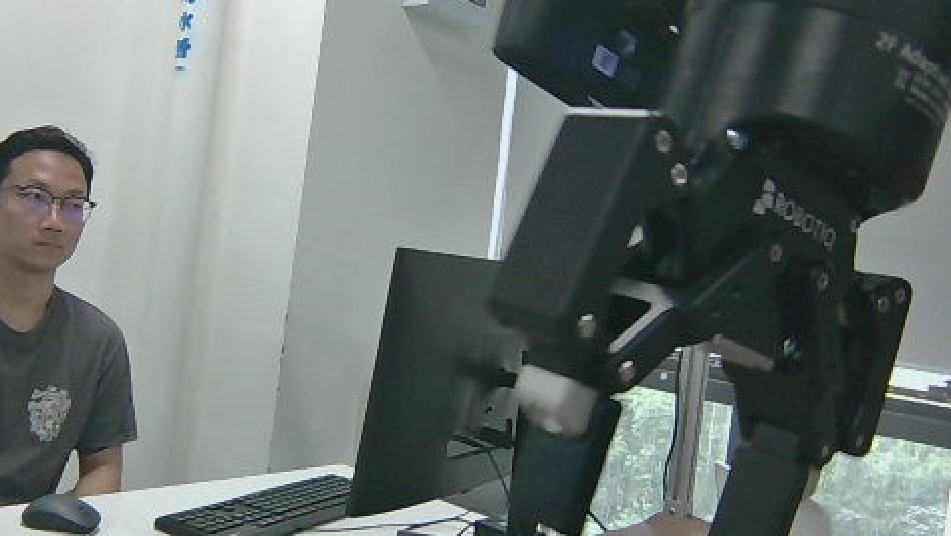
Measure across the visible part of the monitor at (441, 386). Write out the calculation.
Real size ≈ 30.8 cm
Endpoints: (427, 498), (459, 256)
Apparent size = √((459 − 427)² + (498 − 256)²) = 244 px
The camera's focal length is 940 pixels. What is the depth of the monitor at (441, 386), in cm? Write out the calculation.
Depth = focal length × real size / apparent size = 940 × 30.8 / 244 = 118.7 cm
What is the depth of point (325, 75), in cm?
238.6
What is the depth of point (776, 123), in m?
0.230
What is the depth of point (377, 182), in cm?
257.4
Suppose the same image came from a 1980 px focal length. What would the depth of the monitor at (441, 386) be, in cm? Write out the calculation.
Depth = focal length × real size / apparent size = 1980 × 30.8 / 244 = 249.9 cm
